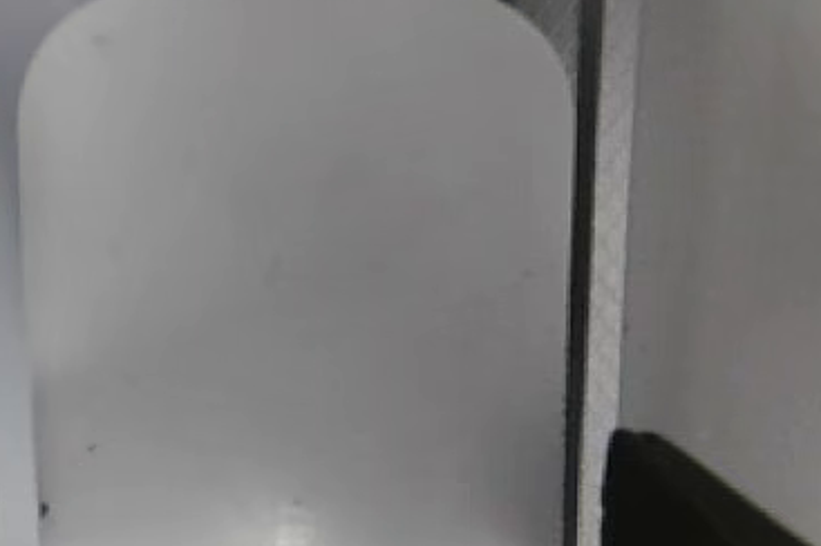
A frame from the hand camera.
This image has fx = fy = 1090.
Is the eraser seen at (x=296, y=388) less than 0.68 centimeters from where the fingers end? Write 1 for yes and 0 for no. 0
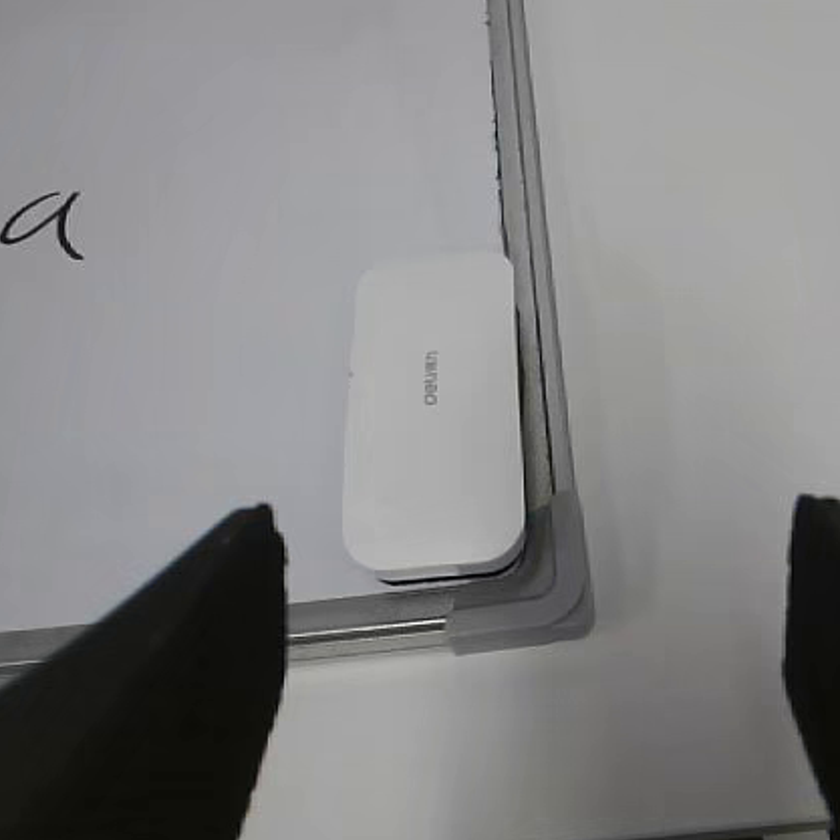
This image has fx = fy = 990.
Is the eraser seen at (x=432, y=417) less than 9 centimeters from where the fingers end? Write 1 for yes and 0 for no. 0
